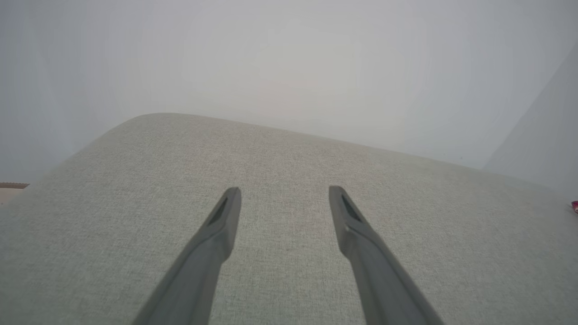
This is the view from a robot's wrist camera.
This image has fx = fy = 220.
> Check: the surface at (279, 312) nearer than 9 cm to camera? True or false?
False
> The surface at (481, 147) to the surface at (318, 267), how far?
80.6 cm
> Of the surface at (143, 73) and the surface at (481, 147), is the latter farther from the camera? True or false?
True
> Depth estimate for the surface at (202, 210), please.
25.2 cm
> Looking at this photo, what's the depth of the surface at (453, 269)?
22.8 cm
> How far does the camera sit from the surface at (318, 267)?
21.4 cm
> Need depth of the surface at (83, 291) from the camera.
16.7 cm
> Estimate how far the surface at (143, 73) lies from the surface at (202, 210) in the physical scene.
51.9 cm
